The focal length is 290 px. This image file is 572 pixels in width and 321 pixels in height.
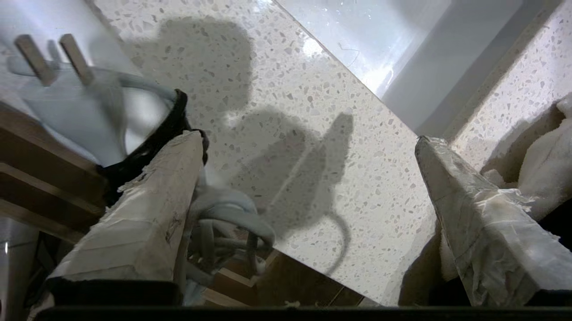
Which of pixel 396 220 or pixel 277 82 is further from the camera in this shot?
pixel 396 220

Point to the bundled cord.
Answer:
(223, 223)

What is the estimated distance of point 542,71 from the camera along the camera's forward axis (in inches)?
9.20

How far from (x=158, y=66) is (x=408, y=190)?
200mm

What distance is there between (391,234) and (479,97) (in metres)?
0.135

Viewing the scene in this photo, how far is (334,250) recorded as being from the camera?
8.94 inches

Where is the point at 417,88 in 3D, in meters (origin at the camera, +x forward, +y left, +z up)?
(0.307, -0.140, 0.079)

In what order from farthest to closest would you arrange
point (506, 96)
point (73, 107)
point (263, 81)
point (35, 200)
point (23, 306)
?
point (23, 306), point (35, 200), point (506, 96), point (263, 81), point (73, 107)

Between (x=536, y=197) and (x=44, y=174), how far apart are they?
79.3 centimetres

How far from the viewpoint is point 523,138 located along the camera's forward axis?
9.78 inches

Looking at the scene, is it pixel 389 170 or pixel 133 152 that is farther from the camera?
pixel 389 170

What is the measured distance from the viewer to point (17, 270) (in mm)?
732

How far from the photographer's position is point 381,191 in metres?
0.224

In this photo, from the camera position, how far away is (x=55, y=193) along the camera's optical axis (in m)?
0.579

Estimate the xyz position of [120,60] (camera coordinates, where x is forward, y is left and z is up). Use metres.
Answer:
(0.134, 0.078, 0.048)

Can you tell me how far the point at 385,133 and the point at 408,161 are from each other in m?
0.033

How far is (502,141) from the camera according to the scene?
0.243 meters

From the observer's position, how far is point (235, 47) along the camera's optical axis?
16.7 centimetres
